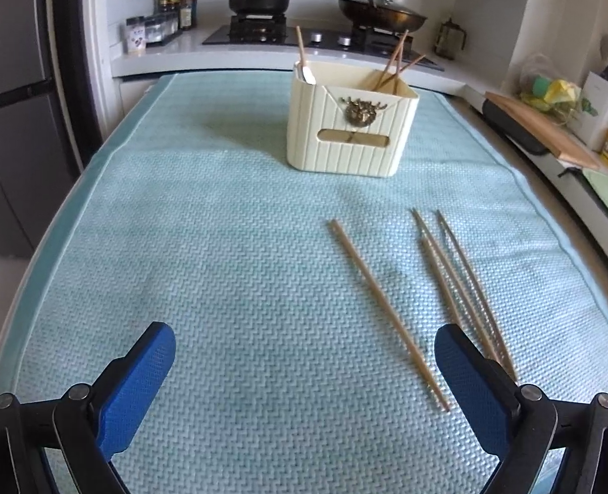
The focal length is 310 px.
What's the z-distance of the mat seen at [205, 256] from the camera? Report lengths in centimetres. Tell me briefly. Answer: Estimated at 30.4 centimeters.
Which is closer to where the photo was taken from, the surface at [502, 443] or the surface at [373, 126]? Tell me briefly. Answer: The surface at [502, 443], by the look of it.
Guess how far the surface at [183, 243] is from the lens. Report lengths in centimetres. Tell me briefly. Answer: That's 31.1 centimeters.
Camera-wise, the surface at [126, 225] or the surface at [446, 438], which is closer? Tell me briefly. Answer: The surface at [446, 438] is closer.
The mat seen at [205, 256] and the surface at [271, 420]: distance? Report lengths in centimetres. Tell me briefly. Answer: Best guess: 17.2 centimeters.
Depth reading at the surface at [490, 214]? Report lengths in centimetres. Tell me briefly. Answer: Maybe 41.3 centimeters.
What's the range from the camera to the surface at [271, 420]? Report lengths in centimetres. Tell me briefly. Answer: Looks like 20.3 centimeters.
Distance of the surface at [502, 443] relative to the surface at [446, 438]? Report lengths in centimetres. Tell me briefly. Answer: Roughly 18.5 centimeters.
